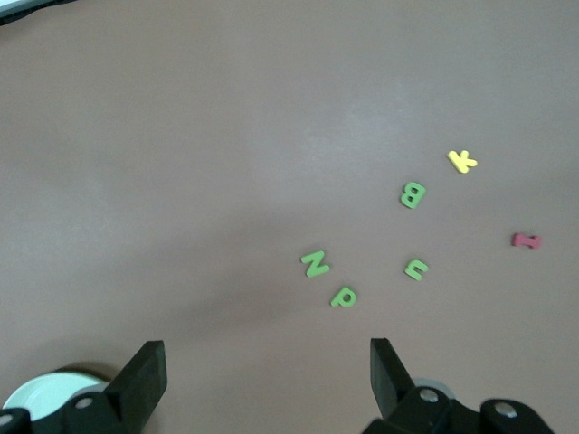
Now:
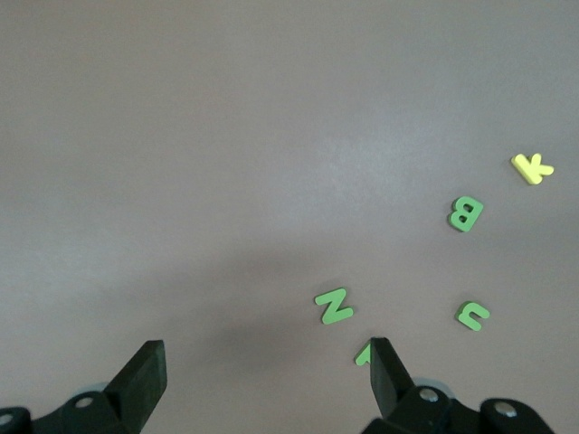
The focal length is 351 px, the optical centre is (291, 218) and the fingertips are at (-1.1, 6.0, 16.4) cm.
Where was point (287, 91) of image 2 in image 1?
[278, 98]
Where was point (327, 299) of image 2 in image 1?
[310, 258]
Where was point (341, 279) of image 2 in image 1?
[320, 243]
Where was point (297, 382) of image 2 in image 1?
[287, 320]
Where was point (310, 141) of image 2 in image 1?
[297, 139]
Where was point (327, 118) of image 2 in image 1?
[310, 121]
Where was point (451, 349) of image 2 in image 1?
[401, 294]
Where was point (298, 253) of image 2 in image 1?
[288, 224]
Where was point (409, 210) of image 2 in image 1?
[371, 191]
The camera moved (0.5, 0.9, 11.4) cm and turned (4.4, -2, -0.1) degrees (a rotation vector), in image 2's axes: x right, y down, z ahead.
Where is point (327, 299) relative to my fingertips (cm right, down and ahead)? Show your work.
In image 1: (310, 258)
Lens distortion: small
Corrected for the turn = (310, 258) rotated by (-4.4, 2, 0.1) degrees = (323, 286)
Shift in y = 286 - 299 = -13 px
Pixels from centre = 286 - 218 = 68 px
Depth = (focal length · move down - pixels from centre · move ahead) / shift = (351 · 0.9 - 68 · 11.4) / (-13) = (315.9 - 775.2) / (-13) = -459.3 / (-13) = 35.3 cm
Right of the camera = (x - centre x) · depth / focal length = (327 - 291) · 35.3 / 351 = 3.6 cm
Down from the camera = (y - centre y) · depth / focal length = (299 - 218) · 35.3 / 351 = 8.1 cm
From the fingertips = (right, down, depth) - fingertips = (3.6, 8.1, 35.3) - (-1.1, 6.0, 16.4) = (4.7, 2.1, 18.9) cm
Is that point where the fingertips would close? no
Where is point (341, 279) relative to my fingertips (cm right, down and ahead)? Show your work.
In image 1: (320, 243)
Lens distortion: small
Corrected for the turn = (320, 243) rotated by (-4.4, 2, 0.1) degrees = (333, 270)
Shift in y = 270 - 279 = -9 px, too small to triangulate
Depth by eye ≈ 35.0 cm
Right of the camera = (x - centre x) · depth / focal length = (341 - 291) · 35.0 / 351 = 5.0 cm
Down from the camera = (y - centre y) · depth / focal length = (279 - 218) · 35.0 / 351 = 6.1 cm
From the fingertips = (right, down, depth) - fingertips = (5.0, 6.1, 35.0) - (-1.1, 6.0, 16.4) = (6.1, 0.1, 18.6) cm
Is that point where the fingertips would close? no
